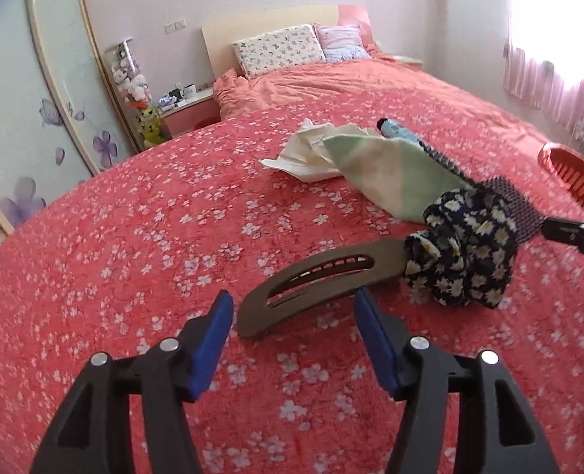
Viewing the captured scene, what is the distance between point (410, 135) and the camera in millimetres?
230

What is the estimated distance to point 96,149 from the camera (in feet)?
3.930

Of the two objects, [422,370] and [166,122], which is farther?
[166,122]

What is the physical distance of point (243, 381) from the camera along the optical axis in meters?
0.121

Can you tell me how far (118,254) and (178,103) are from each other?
6.013ft

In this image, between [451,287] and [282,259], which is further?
[282,259]

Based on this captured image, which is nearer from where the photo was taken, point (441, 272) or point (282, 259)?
point (441, 272)

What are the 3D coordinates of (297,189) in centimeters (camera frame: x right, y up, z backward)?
(0.5, 4.1, -22.0)

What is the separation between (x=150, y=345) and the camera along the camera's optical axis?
139 millimetres

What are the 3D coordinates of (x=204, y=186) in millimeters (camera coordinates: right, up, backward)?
(-91, 53, -249)

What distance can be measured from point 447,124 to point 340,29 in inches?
82.89

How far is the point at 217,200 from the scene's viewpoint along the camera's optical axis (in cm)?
22.6

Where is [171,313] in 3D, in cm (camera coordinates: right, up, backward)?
(-8.3, -5.3, -15.5)

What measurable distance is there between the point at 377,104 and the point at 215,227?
0.313 meters

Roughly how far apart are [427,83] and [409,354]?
1.711m

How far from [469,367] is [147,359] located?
0.106 meters

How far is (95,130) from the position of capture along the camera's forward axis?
3.943ft

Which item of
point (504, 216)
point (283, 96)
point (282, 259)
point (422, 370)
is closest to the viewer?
point (422, 370)

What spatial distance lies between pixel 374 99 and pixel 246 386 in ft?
1.384

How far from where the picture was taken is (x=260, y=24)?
1.478m

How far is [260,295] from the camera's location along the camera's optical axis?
139 mm

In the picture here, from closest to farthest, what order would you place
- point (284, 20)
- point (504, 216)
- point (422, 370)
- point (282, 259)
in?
point (422, 370)
point (504, 216)
point (282, 259)
point (284, 20)

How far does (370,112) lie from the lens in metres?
0.319
